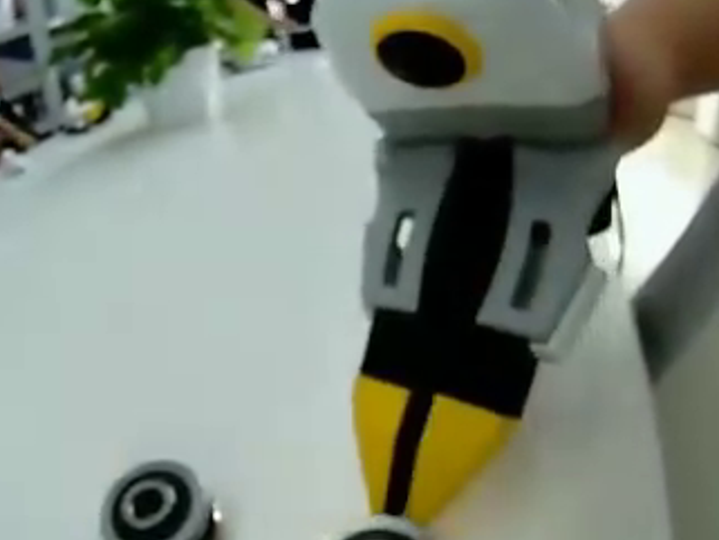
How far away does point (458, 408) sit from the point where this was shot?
roughly 13.5 cm
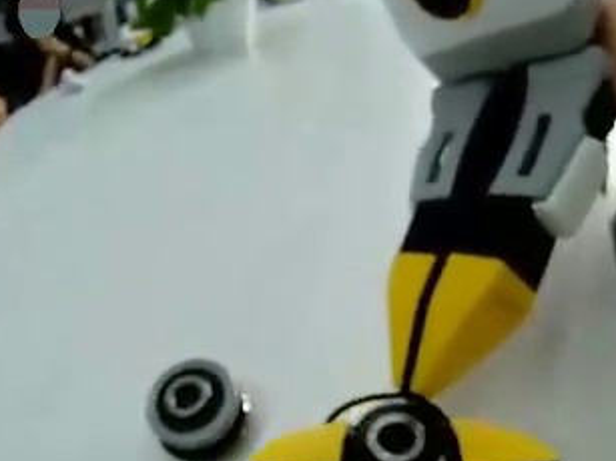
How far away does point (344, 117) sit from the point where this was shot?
roughly 39.9 cm
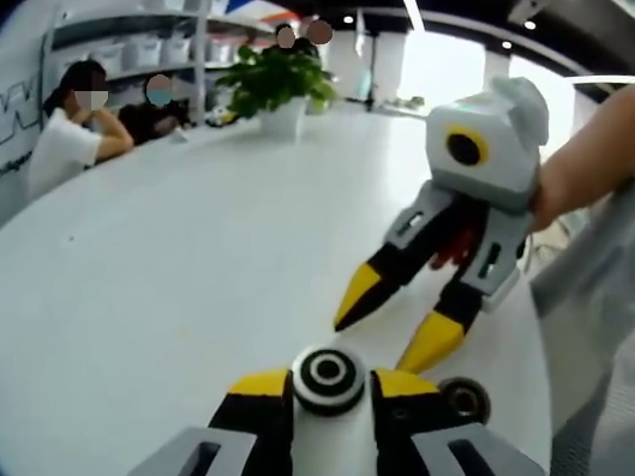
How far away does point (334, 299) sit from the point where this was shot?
roughly 20.1 cm
